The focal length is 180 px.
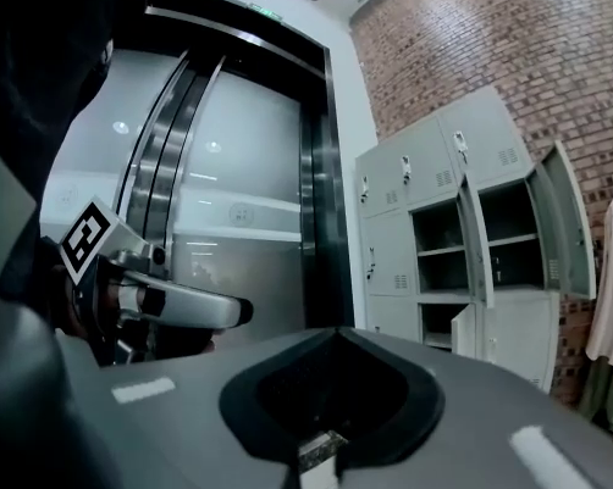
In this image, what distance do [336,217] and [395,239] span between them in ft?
1.147

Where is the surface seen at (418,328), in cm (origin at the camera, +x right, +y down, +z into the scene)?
(51.3, 41.2, 73.6)

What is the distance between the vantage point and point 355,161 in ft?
3.789

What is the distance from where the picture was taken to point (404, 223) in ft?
2.733

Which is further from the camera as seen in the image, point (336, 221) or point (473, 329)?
point (336, 221)

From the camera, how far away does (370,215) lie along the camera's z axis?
3.373 ft

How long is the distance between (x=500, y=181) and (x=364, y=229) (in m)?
0.743

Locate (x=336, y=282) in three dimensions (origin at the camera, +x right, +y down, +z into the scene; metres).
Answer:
(0.163, 0.213, 1.008)

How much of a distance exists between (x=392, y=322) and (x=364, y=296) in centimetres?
22.6

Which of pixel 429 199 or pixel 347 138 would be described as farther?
pixel 347 138

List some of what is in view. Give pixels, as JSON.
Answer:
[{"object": "brick wall", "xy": [559, 33]}]

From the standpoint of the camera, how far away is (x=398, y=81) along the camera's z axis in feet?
4.263

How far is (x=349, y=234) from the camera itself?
105.8 cm

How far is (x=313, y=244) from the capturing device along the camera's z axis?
1.174 m

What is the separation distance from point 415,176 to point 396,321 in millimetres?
756

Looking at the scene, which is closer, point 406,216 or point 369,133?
point 406,216

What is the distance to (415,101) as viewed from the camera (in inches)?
45.79

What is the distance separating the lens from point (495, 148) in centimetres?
44.9
